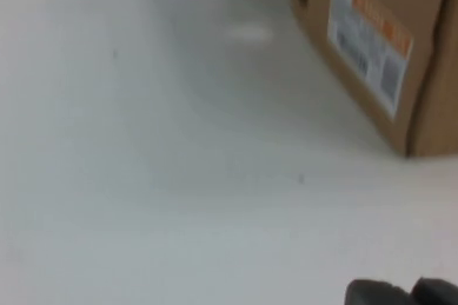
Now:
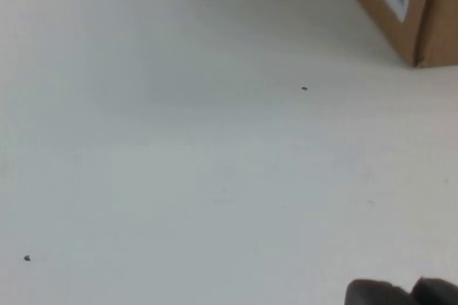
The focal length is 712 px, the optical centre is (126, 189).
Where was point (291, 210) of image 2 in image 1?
[292, 302]
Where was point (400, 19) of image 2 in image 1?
[392, 116]
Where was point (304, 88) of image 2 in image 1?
[301, 182]
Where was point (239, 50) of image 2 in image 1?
[239, 143]
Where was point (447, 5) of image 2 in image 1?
[436, 106]
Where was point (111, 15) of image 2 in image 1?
[116, 109]
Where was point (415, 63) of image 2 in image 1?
[406, 158]
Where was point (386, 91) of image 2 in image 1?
[380, 185]
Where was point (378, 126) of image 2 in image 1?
[373, 220]
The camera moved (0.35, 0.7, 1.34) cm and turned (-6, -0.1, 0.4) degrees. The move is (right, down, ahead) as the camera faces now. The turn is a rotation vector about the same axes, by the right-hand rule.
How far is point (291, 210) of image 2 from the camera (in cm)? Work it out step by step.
Match in image 1: (292, 302)
Lens distortion: small
With the camera's turn undone = (292, 302) rotated by (6, 0.1, -0.4) degrees = (292, 225)
Disparity in y = 225 - 210 = 15 px
Pixels from centre = 225 - 189 = 36 px
Depth = (focal length * move down - pixels from centre * move ahead) / disparity = (712 * 0.7 - 36 * 1.34) / 15 = (498.4 - 48.24) / 15 = 450.16 / 15 = 30.0 cm
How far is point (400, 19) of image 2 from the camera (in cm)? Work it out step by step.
Match in image 1: (392, 116)
Lens distortion: small
With the camera's turn undone = (392, 116) rotated by (6, 0.1, -0.4) degrees = (397, 38)
Disparity in y = 38 - 19 = 19 px
Pixels from centre = 38 - 189 = -151 px
Depth = (focal length * move down - pixels from centre * move ahead) / disparity = (712 * 0.7 - (-151) * 1.34) / 19 = (498.4 - (-202.34)) / 19 = 700.74 / 19 = 36.9 cm
